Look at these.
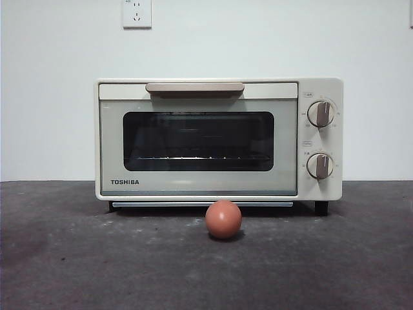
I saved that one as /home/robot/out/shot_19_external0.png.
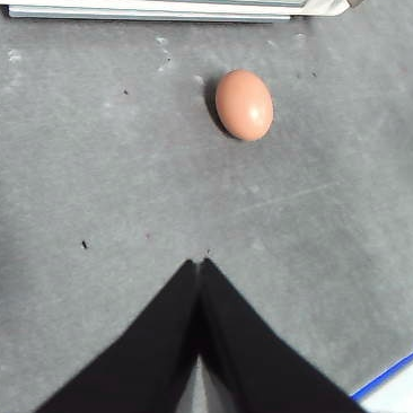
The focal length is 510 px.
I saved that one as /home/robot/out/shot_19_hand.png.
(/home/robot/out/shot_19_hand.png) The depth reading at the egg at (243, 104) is 39.5 cm.
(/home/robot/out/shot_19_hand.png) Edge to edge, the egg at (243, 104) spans 4.6 cm.
